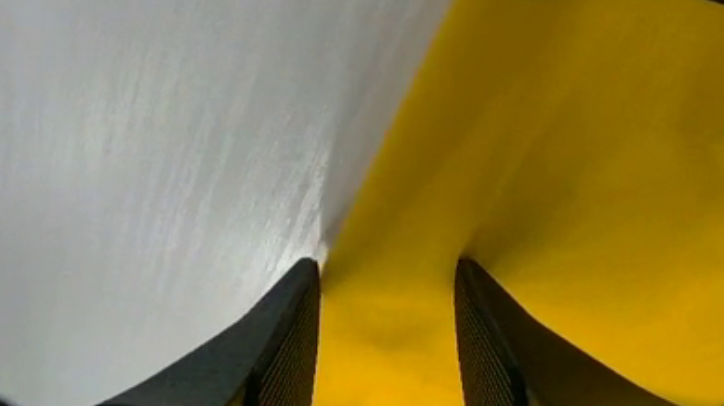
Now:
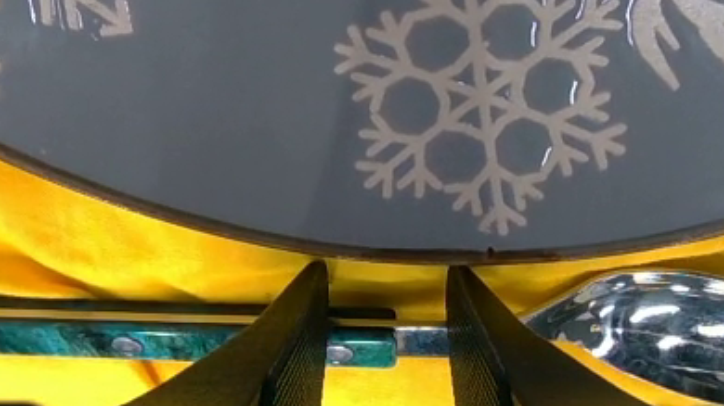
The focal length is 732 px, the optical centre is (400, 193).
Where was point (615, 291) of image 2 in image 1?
out of view
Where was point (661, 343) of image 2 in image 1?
out of view
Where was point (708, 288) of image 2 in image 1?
out of view
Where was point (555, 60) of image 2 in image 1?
out of view
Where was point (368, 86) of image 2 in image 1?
out of view
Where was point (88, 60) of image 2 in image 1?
out of view
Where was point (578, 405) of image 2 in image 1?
on the gripper
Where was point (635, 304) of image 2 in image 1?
out of view
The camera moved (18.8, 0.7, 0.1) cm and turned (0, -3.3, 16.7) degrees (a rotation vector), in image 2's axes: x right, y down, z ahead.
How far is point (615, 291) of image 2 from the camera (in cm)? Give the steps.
In image 1: out of view, so can't triangulate
Depth ≈ 13.9 cm
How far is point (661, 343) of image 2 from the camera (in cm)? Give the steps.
In image 1: out of view, so can't triangulate
Depth ≈ 14.0 cm
